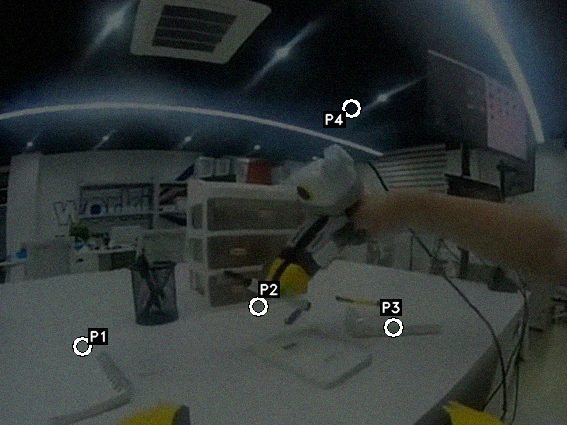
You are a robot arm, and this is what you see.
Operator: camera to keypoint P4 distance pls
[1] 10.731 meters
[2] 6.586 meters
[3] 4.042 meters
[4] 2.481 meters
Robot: 3
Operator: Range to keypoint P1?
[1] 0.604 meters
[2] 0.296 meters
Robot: 2
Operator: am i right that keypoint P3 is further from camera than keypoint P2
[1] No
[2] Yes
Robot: 1
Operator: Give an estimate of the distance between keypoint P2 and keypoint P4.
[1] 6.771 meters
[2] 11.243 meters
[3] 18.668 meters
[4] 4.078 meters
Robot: 4
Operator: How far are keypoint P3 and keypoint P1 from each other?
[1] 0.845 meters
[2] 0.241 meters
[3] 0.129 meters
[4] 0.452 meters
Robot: 4
